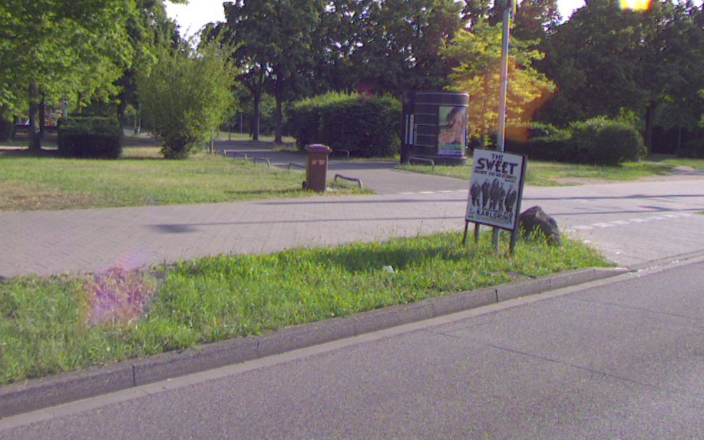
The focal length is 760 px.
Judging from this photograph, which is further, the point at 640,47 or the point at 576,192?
the point at 640,47

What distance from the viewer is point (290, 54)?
4446cm

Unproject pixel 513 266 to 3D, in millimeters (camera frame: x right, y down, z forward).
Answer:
(1710, 462, 8578)

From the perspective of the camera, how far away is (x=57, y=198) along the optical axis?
11.8 meters

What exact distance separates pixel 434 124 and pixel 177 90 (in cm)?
948

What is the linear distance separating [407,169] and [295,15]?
23.0m

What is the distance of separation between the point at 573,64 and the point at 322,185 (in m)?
41.6

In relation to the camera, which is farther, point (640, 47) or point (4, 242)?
point (640, 47)

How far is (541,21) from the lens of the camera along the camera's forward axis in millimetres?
54270

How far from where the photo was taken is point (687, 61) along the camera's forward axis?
57.5 m

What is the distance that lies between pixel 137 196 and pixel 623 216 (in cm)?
855

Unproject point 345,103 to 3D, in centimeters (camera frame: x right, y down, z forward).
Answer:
(-27, -475, 3221)

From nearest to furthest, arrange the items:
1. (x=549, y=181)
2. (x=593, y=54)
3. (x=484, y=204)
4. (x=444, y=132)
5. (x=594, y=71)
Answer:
(x=484, y=204) → (x=549, y=181) → (x=444, y=132) → (x=594, y=71) → (x=593, y=54)

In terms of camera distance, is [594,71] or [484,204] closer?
[484,204]

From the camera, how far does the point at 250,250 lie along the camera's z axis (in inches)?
309

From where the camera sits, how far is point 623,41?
175 feet

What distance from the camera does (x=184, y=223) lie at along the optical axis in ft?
32.1

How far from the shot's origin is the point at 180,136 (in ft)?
93.0

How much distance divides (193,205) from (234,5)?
37.6 m

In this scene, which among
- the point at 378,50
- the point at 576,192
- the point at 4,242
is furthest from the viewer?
the point at 378,50

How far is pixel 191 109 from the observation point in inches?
1072

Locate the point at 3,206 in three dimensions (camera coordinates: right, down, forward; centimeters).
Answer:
(-491, -15, 1027)

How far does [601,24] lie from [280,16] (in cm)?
2281
